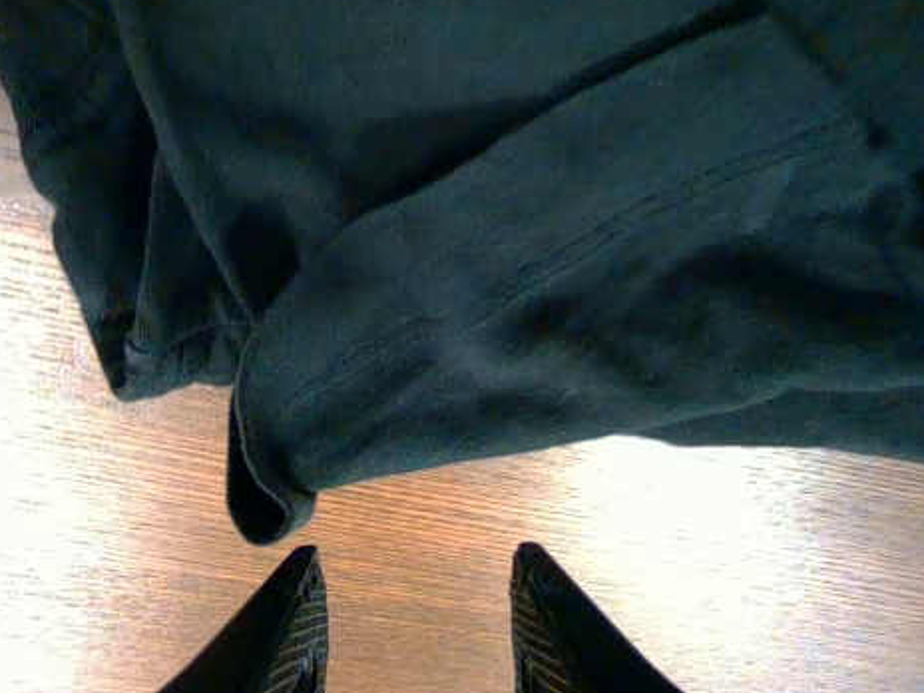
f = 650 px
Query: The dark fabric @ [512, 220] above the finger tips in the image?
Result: Yes.
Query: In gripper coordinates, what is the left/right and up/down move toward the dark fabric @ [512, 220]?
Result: 1.6 centimeters right, 4.4 centimeters up.
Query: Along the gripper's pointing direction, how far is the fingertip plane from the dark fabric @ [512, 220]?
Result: Approx. 3.7 centimeters.
